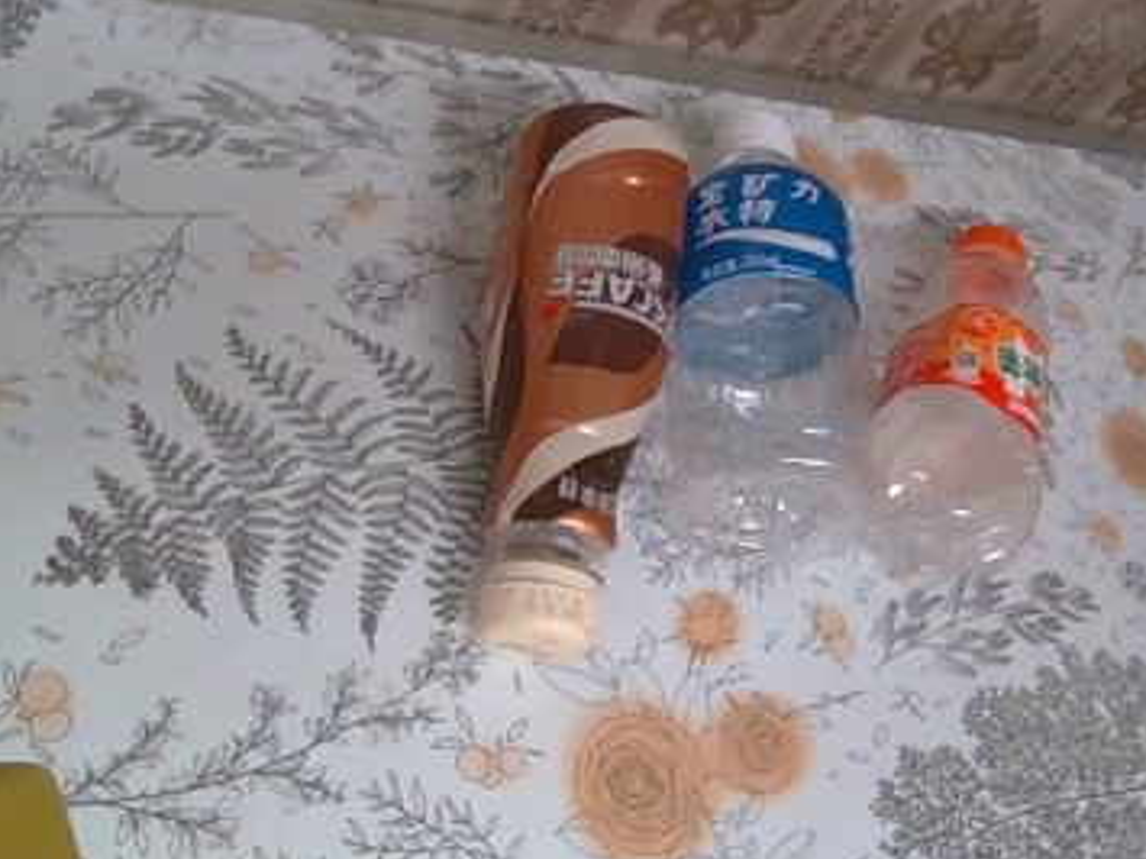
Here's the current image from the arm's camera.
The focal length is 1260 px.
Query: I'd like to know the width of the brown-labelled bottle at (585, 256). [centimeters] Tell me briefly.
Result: The brown-labelled bottle at (585, 256) has a width of 5.0 cm.
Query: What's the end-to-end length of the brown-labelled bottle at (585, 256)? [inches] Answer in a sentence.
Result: In the real world, the longest dimension of the brown-labelled bottle at (585, 256) is about 6.5 in.
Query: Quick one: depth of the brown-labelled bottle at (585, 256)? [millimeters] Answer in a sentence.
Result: Seen from the camera, the brown-labelled bottle at (585, 256) lies at a depth of 361 mm.
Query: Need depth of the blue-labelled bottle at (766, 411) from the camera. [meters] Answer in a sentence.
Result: From the lens, the blue-labelled bottle at (766, 411) is about 0.424 m away.
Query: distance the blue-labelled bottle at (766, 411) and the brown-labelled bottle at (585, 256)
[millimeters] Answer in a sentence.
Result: The Euclidean distance from the blue-labelled bottle at (766, 411) to the brown-labelled bottle at (585, 256) measures 97 mm.
